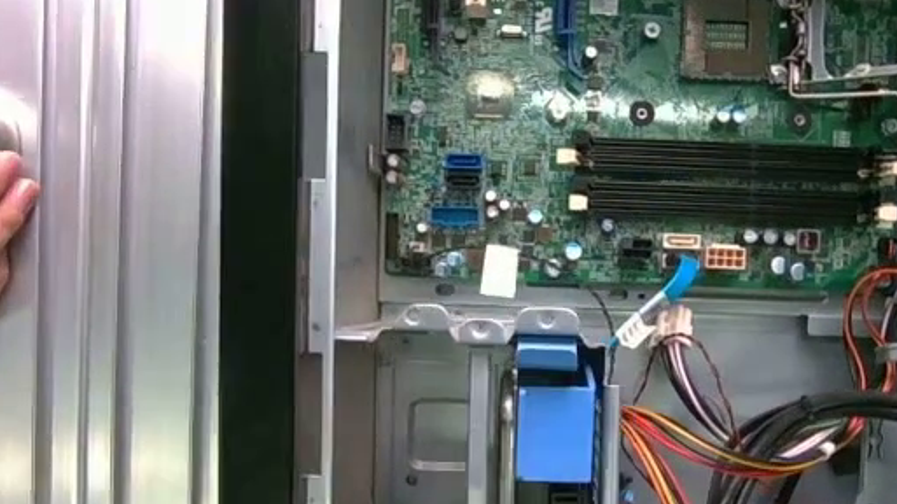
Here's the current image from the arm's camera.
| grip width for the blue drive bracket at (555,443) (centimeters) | 2.1 |
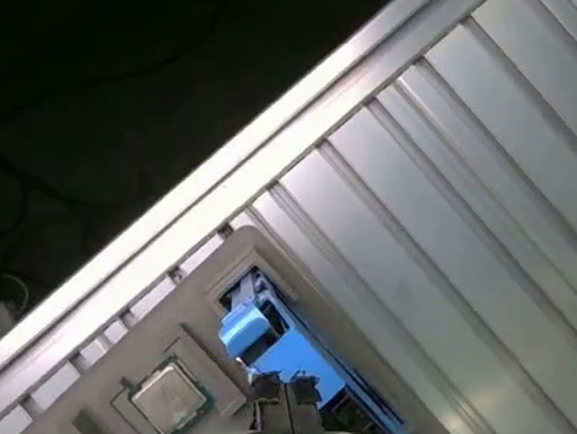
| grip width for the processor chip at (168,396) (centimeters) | 3.3 |
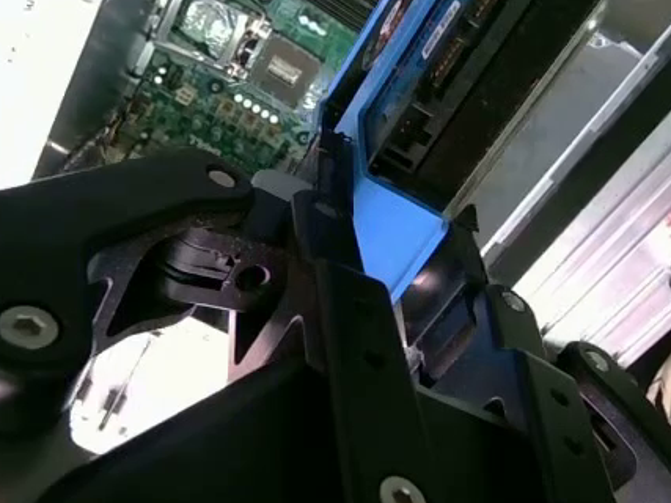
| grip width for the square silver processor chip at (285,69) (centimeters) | 4.3 |
